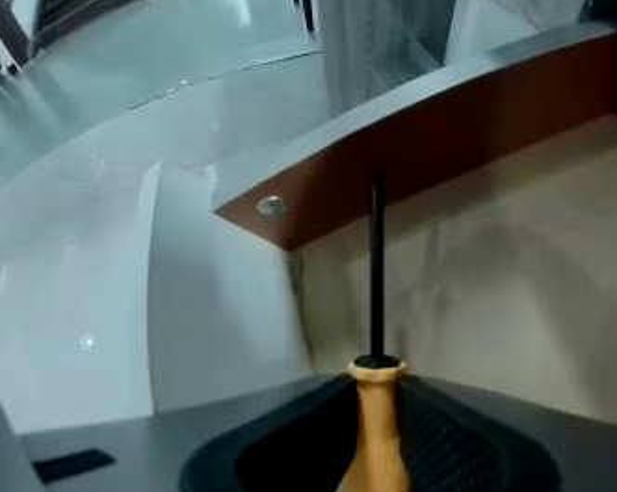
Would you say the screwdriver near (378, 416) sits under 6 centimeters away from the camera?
no

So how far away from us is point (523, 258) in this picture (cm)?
The depth is 9.3 centimeters.

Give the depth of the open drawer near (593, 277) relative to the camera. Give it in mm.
It's 74 millimeters away.

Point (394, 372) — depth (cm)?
It's roughly 9.7 centimeters from the lens.

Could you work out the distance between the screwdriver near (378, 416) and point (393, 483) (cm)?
3.3 centimeters

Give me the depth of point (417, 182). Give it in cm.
The depth is 12.1 centimeters.

